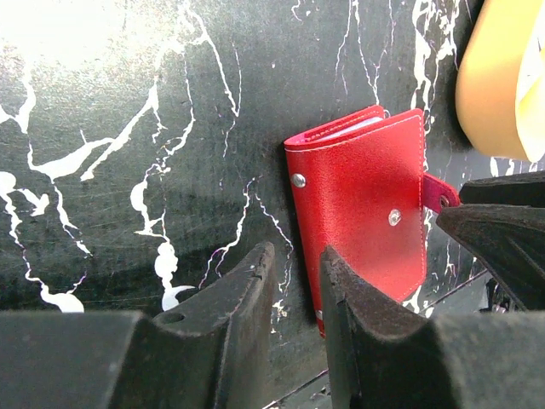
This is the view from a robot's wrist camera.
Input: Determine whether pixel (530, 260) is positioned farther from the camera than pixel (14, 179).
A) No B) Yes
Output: B
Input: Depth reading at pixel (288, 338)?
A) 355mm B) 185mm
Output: B
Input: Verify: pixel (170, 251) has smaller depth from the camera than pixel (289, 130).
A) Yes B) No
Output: A
